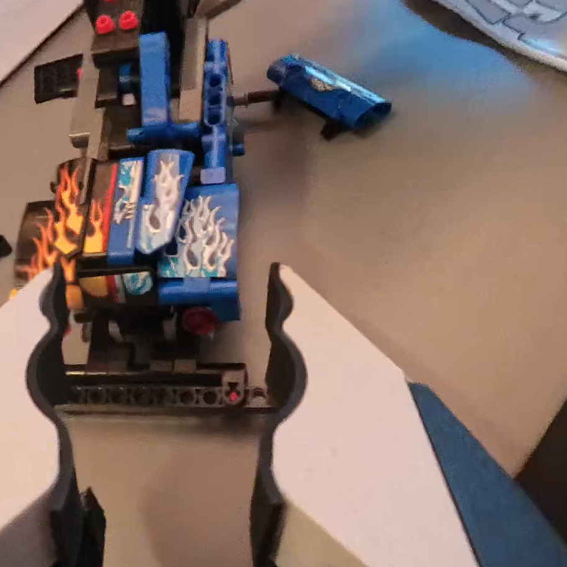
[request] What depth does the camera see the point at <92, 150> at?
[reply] approx. 16.0 centimeters
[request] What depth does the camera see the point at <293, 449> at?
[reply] approx. 7.8 centimeters
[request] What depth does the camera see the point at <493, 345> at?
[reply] approx. 19.4 centimeters
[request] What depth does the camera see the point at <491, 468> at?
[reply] approx. 8.2 centimeters
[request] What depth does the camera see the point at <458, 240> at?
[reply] approx. 21.8 centimeters
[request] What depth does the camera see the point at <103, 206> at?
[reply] approx. 14.6 centimeters
